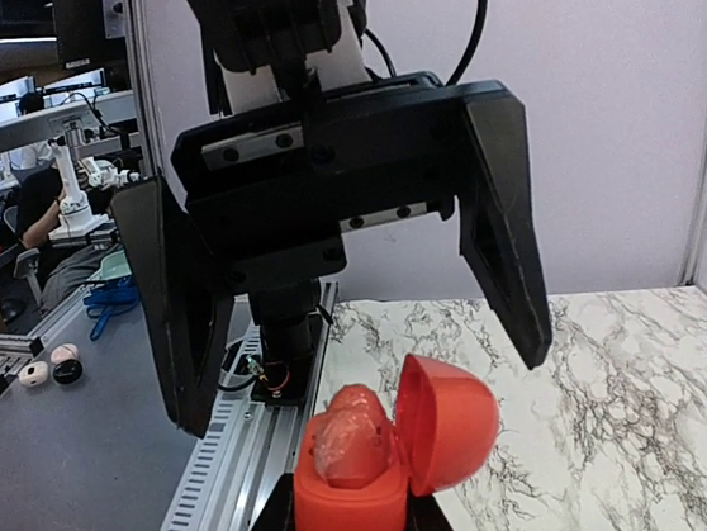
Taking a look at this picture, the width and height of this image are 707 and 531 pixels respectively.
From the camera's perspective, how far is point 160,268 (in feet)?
0.38

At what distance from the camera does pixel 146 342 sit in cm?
63.7

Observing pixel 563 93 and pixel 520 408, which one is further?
pixel 563 93

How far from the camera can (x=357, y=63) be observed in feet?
0.47

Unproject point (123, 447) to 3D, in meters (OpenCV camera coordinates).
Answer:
(-0.270, 0.215, 0.435)

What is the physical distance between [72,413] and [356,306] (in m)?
0.47

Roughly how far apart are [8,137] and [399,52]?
2.517 feet

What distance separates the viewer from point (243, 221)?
0.531 ft

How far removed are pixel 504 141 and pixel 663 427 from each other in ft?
1.57

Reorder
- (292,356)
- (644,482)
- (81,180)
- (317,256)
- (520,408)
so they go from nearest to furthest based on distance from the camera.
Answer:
(317,256)
(644,482)
(520,408)
(292,356)
(81,180)

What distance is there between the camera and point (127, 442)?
44.2 centimetres

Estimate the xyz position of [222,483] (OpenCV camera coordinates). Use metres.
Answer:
(-0.134, 0.223, 0.396)

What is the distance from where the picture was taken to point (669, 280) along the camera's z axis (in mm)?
751

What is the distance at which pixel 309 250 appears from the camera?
168 mm

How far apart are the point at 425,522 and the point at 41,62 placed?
18.846 feet

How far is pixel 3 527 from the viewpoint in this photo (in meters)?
0.30

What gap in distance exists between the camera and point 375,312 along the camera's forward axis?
0.69 metres

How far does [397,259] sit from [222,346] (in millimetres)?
619

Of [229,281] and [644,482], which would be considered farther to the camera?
[644,482]

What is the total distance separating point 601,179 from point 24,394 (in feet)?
3.31

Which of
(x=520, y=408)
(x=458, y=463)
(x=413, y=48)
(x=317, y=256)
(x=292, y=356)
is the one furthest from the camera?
(x=413, y=48)

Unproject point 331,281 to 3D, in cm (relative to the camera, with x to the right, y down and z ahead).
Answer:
(-4.0, 3.0, 78.4)

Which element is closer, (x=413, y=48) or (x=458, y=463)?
(x=458, y=463)
